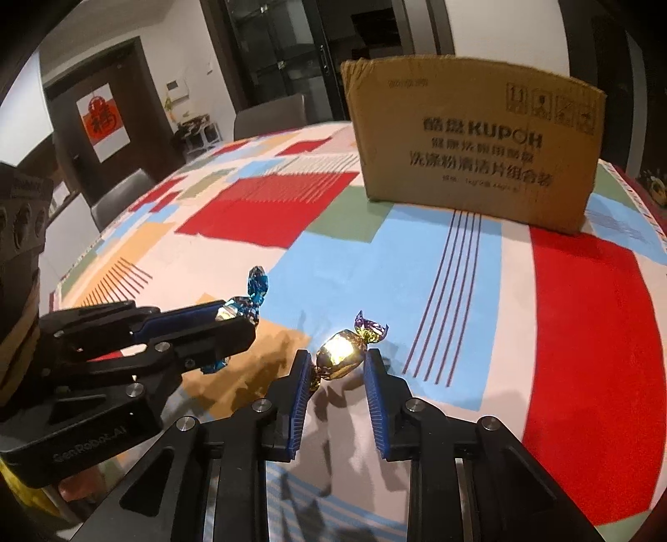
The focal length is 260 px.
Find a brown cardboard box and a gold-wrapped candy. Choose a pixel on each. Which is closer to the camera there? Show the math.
Brown cardboard box: at (503, 140), depth ≈ 14.8 cm
Gold-wrapped candy: at (341, 354), depth ≈ 11.8 cm
Depths: 11.8 < 14.8
Closer: gold-wrapped candy
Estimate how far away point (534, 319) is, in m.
0.13
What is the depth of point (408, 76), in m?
0.14
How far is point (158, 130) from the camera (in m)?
1.43
